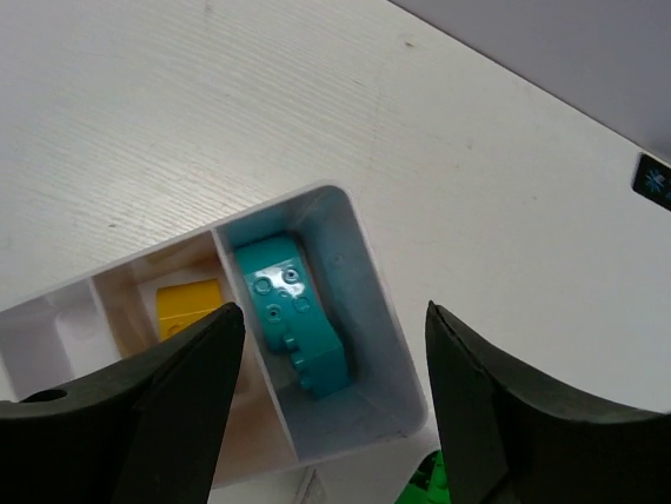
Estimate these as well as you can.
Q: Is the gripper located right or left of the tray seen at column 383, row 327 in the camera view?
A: left
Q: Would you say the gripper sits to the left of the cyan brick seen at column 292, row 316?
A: No.
